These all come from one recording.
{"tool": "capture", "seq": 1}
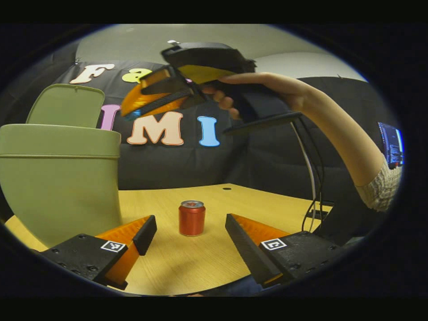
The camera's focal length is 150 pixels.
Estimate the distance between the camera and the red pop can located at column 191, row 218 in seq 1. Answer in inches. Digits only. 10.7
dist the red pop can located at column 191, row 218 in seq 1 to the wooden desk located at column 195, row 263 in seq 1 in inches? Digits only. 4.5
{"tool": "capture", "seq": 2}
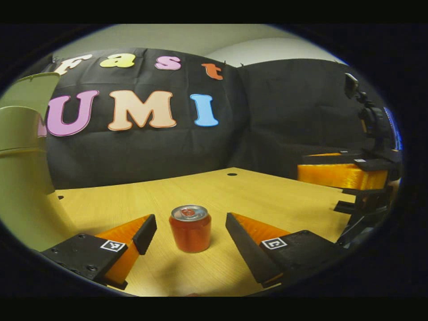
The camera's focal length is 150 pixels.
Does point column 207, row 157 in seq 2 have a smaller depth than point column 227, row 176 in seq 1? Yep.
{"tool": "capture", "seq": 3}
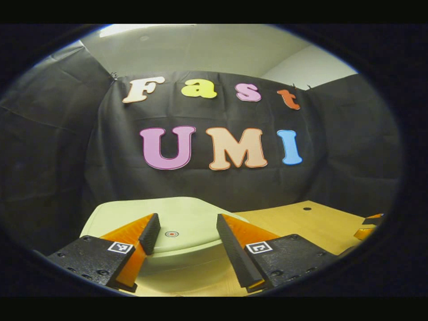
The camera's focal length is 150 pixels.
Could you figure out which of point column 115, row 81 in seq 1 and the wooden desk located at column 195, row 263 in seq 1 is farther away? point column 115, row 81 in seq 1
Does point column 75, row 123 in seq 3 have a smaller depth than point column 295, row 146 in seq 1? Yep.
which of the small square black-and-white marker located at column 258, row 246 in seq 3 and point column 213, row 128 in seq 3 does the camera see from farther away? point column 213, row 128 in seq 3
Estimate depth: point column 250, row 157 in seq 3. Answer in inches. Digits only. 30.5
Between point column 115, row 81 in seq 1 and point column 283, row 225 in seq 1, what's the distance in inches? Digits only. 46.5
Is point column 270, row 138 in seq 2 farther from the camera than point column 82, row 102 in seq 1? Yep.
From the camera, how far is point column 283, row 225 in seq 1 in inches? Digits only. 13.5
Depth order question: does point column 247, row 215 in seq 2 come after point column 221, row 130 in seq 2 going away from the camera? Nope.
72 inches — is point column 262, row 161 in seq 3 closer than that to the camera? Yep.
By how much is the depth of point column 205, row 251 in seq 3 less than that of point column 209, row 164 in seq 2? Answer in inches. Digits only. 29.6
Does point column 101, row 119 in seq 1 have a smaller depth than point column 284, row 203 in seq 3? Yep.
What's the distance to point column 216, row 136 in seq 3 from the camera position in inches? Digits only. 29.8
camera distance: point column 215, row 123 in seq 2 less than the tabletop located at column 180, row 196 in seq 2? Nope.
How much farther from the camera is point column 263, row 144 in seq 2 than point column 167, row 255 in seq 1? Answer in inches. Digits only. 25.1
